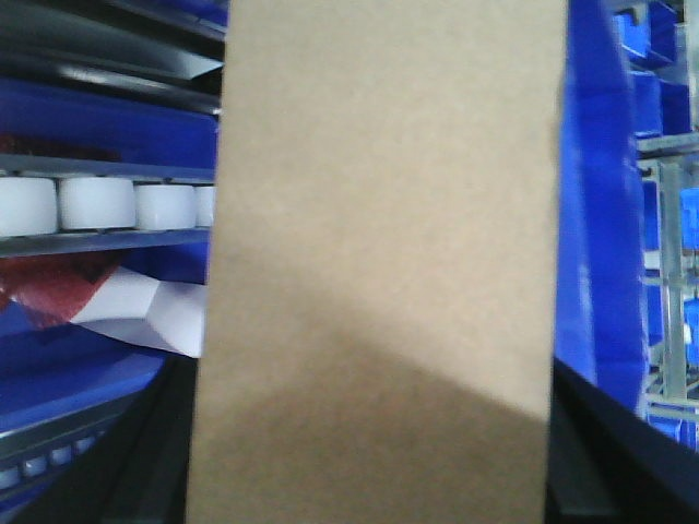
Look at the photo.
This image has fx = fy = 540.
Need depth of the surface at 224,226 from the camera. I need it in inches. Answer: 3.4
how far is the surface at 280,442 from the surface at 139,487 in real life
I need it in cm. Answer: 2.0
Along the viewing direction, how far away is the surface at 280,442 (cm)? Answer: 8.3
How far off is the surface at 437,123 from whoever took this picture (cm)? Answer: 8.5
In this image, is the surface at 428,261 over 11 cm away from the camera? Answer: no
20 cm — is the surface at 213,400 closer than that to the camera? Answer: yes
